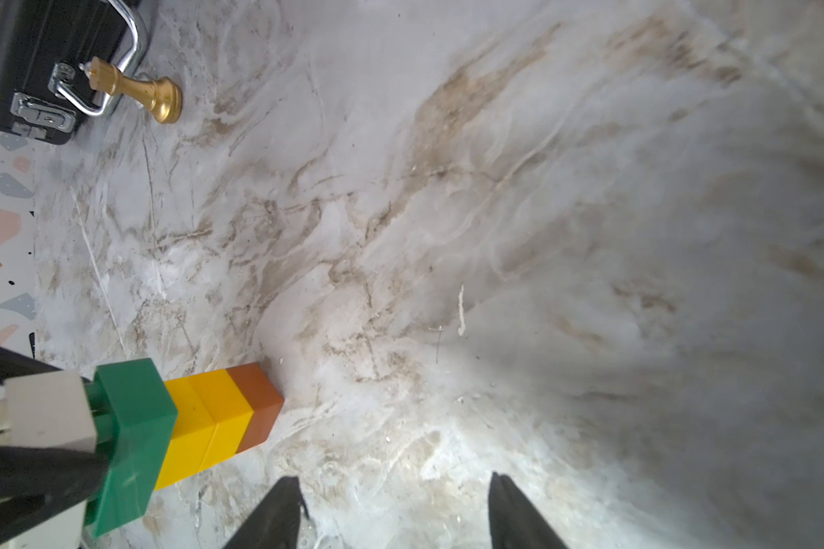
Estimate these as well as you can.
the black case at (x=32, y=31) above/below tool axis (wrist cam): up by 14.0 cm
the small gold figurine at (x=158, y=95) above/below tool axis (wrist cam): up by 9.8 cm
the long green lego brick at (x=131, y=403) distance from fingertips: 10.9 cm
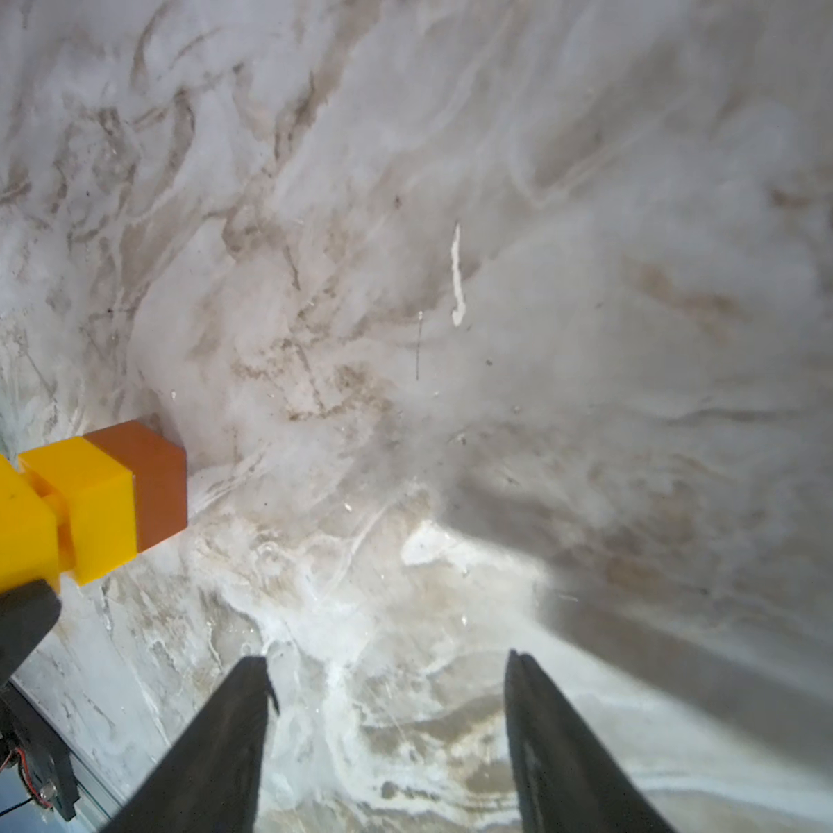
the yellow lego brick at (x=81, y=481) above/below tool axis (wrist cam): up by 0.8 cm
